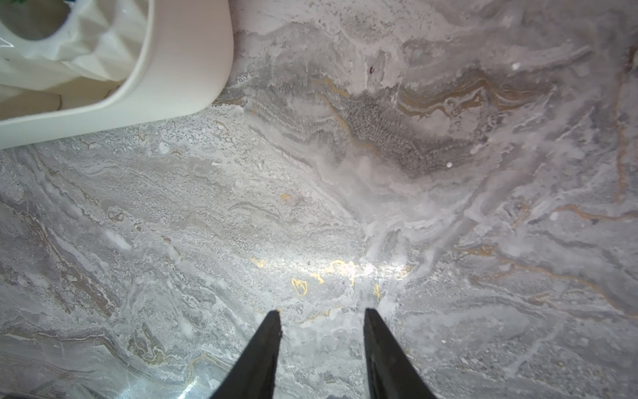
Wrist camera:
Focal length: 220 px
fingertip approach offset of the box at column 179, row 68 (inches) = 3
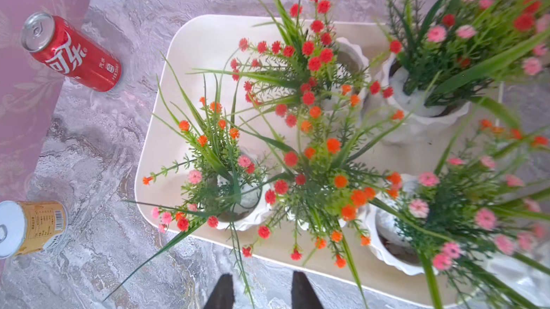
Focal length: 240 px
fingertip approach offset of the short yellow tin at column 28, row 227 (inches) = 7
